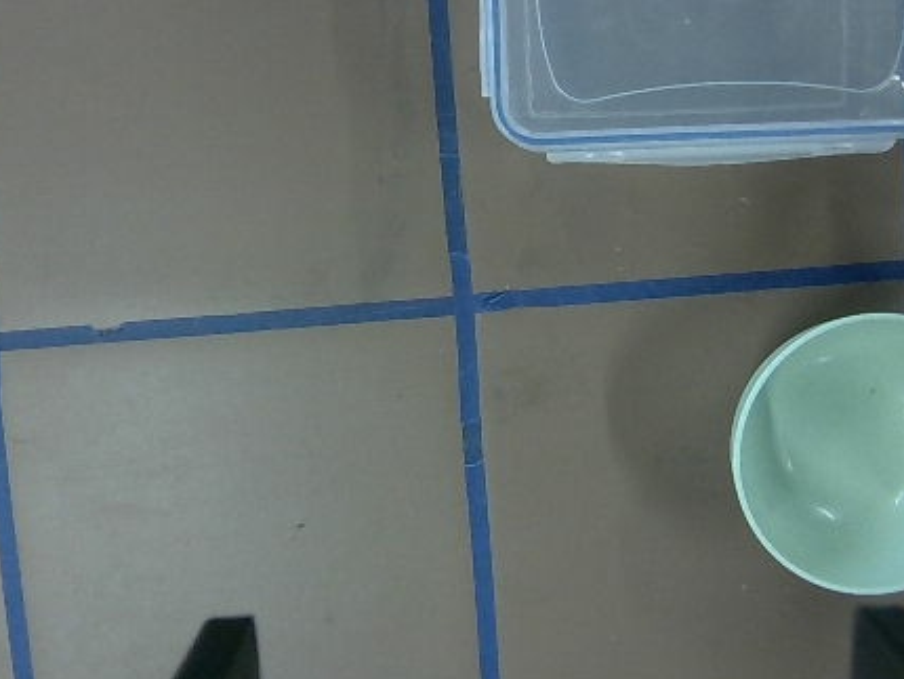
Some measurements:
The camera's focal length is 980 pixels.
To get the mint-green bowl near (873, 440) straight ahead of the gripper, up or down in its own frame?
down

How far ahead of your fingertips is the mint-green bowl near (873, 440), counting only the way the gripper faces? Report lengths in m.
0.340 meters

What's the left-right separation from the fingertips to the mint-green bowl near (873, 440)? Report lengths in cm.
right 19.1 centimeters

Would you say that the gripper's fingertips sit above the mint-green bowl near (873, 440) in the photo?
no

